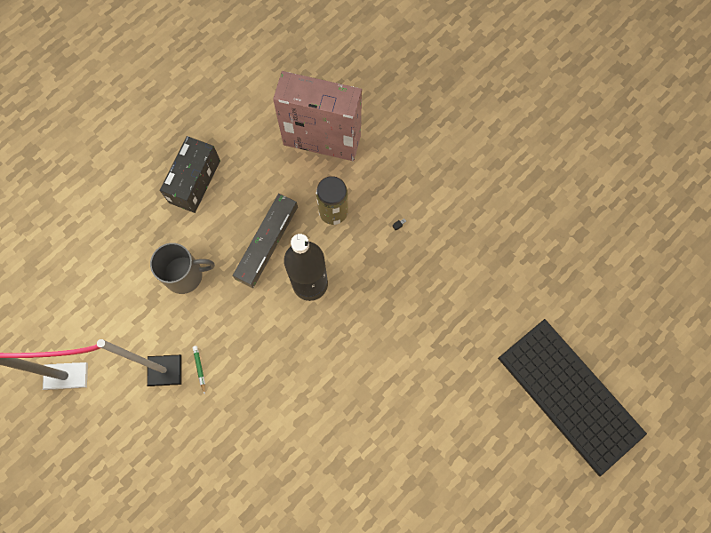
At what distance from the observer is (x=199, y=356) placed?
56.11 inches

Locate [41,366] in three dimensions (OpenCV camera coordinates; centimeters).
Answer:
(-58.4, 18.6, 128.5)

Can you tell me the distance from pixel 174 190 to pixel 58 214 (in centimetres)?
28.5

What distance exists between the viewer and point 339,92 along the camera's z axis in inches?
53.28

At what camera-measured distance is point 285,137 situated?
1509mm

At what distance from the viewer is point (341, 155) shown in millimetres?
1531

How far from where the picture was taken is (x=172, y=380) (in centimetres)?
140.3

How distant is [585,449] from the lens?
4.492ft

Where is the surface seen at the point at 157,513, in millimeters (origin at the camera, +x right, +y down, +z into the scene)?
(-387, 483, 1352)

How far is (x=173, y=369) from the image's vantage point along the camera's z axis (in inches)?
55.48

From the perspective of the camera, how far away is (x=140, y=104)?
5.181 feet

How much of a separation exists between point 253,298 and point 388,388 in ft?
1.120

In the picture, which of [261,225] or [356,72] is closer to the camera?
[261,225]

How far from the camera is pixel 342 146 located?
1.480 meters

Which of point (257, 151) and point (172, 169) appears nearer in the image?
point (172, 169)

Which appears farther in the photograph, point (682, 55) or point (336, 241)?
point (682, 55)

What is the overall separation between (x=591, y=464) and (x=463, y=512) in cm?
27.1

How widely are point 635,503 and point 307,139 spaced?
997 millimetres

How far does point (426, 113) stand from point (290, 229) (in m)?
0.412

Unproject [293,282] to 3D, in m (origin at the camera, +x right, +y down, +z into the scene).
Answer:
(-0.119, 0.030, 1.331)

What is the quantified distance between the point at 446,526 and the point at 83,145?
1.129 m
